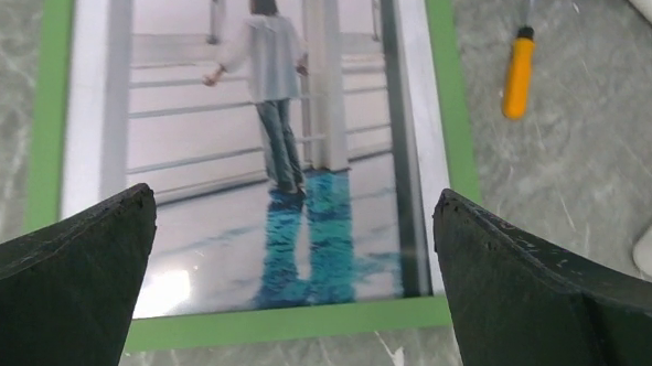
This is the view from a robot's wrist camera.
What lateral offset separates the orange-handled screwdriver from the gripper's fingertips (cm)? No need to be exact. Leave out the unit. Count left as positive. -19
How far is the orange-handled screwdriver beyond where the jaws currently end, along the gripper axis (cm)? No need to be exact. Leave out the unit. 26
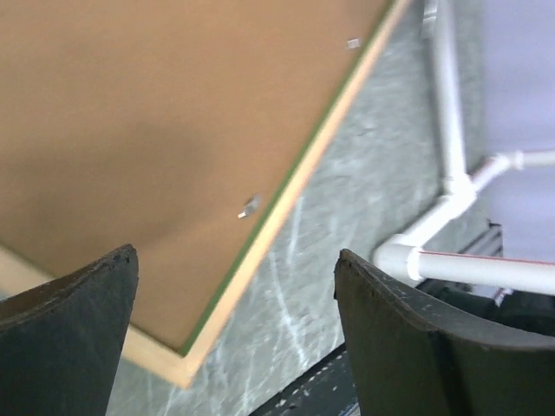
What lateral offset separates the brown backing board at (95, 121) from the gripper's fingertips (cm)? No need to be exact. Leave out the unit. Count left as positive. +8
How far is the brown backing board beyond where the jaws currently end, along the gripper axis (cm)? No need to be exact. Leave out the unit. 8
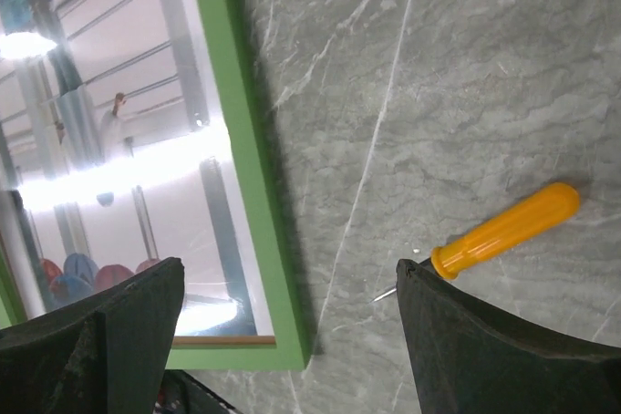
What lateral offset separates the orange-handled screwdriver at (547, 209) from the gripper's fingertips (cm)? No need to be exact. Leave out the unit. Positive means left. -11
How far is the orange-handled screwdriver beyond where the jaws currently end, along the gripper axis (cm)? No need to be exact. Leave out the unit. 3
